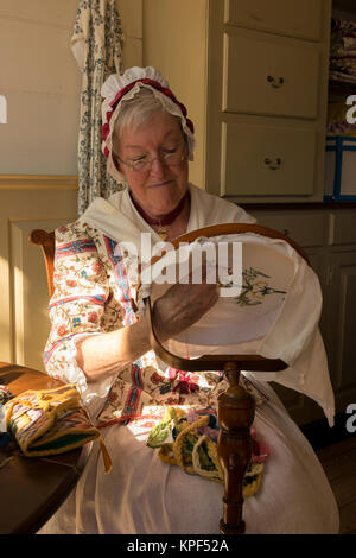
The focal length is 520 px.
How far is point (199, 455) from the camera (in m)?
0.990
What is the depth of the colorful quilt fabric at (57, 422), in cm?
76.3
